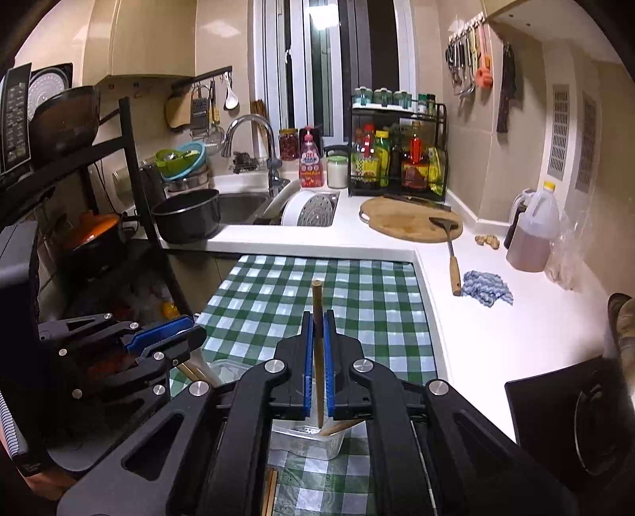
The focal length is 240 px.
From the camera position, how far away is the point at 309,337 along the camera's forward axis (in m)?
0.101

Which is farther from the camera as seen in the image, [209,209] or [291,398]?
[209,209]

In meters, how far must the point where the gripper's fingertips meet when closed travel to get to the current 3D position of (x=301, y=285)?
0.454

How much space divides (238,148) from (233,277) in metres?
0.786

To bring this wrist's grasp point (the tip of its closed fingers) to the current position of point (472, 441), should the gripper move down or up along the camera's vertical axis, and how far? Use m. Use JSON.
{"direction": "down", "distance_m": 0.017}

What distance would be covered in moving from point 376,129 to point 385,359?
0.880 m

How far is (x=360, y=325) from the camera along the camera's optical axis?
1.529 feet

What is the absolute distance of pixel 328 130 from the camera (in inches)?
42.78

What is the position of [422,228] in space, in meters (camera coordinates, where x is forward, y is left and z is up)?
(0.665, -0.310, 0.093)

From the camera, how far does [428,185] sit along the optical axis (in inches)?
35.32

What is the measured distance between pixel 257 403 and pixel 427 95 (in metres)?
1.093

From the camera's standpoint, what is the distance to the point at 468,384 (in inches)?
10.78

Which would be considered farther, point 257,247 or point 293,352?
point 257,247

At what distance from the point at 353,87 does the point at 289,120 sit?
1.200ft

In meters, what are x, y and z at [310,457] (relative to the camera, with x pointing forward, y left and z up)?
(0.254, 0.009, -0.272)

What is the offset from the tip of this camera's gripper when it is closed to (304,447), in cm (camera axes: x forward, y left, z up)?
(10.7, 1.7, -19.7)

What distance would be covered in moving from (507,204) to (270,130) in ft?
3.008

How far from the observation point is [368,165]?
89.8 cm

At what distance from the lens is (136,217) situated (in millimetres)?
678

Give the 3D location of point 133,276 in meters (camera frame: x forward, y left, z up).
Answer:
(0.622, 0.594, -0.056)

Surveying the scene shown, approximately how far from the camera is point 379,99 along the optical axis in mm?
778

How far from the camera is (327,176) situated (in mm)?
1049

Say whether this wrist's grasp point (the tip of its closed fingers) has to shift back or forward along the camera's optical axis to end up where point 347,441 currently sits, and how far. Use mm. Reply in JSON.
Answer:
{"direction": "forward", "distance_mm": 143}

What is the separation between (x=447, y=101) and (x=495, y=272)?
2.429 ft

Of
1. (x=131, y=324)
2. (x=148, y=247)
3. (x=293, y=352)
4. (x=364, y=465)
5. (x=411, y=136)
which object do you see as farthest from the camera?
(x=411, y=136)

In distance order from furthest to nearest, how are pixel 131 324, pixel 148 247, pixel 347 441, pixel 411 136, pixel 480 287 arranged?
pixel 411 136 → pixel 148 247 → pixel 480 287 → pixel 347 441 → pixel 131 324

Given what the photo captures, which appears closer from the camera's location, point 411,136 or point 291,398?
point 291,398
